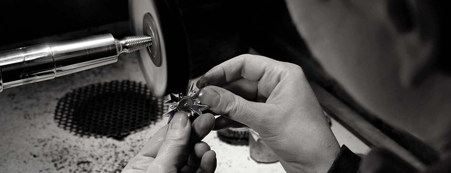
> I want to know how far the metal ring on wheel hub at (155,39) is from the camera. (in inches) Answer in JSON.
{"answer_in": 20.1}
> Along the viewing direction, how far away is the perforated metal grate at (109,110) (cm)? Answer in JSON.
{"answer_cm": 68.9}
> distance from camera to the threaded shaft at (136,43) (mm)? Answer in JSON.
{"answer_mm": 512}
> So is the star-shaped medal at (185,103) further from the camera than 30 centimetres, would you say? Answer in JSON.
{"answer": true}
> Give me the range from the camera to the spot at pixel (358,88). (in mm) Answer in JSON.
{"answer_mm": 638}
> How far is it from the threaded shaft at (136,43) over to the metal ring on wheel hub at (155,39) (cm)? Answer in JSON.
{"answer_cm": 1.9}
